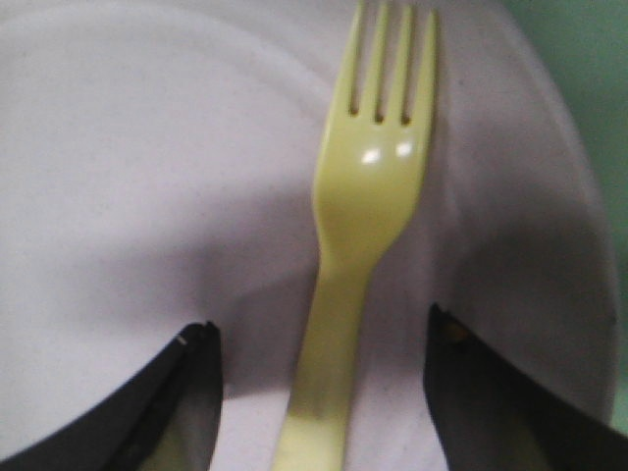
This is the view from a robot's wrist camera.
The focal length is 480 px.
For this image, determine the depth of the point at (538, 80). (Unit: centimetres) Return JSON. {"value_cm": 9.1}
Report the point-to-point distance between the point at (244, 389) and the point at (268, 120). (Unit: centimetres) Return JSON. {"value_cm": 7.6}
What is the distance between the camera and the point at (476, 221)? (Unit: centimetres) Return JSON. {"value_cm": 11.4}
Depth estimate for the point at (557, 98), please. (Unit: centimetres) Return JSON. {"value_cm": 11.9}
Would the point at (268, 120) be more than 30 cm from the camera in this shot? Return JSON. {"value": false}
